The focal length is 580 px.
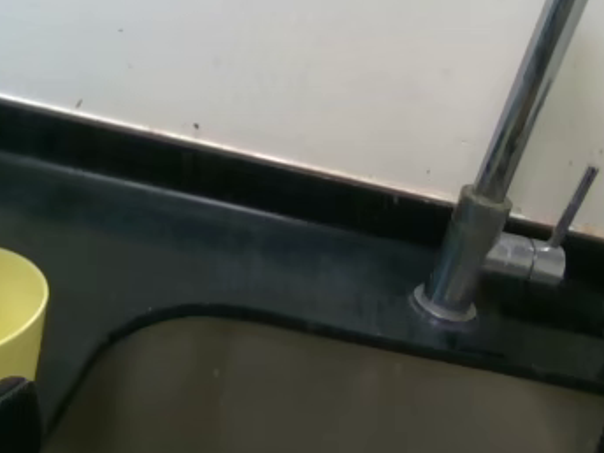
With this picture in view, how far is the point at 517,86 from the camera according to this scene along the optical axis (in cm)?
37.7

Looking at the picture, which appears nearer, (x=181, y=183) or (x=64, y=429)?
(x=64, y=429)

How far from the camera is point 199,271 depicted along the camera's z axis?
1.293 feet

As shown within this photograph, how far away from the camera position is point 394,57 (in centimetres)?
46.7

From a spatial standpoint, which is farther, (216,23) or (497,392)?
(216,23)

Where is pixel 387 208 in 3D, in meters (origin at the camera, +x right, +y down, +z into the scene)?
(0.075, -0.016, 0.499)

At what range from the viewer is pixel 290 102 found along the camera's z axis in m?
0.49

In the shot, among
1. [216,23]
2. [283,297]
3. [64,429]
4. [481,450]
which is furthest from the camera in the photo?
[216,23]

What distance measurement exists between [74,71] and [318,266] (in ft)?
0.88

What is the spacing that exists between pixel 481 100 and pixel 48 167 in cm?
36.2

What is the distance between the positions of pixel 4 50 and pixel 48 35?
4.2 cm

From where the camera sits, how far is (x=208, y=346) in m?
0.34

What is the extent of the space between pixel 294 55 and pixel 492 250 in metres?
0.22

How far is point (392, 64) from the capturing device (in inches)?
18.51

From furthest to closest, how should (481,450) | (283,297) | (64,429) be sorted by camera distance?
(283,297)
(481,450)
(64,429)

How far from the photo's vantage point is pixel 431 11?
450 mm

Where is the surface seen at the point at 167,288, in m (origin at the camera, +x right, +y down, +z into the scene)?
(-0.085, 0.040, 0.368)

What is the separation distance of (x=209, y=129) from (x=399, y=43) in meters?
0.18

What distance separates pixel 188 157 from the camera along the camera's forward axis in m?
0.49

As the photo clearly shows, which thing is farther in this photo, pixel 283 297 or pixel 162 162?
pixel 162 162

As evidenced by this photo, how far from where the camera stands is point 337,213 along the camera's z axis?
1.645 ft

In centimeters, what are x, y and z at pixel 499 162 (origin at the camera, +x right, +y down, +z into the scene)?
(13.7, -4.4, 39.2)

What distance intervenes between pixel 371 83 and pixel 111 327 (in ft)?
0.94
